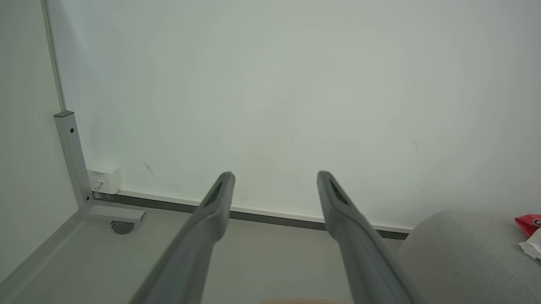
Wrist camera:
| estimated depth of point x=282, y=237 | 803 mm |
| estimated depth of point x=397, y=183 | 777 mm |
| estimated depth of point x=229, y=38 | 552 mm |
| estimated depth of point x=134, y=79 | 594 mm |
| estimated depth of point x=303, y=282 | 651 mm |
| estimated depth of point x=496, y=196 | 812 mm |
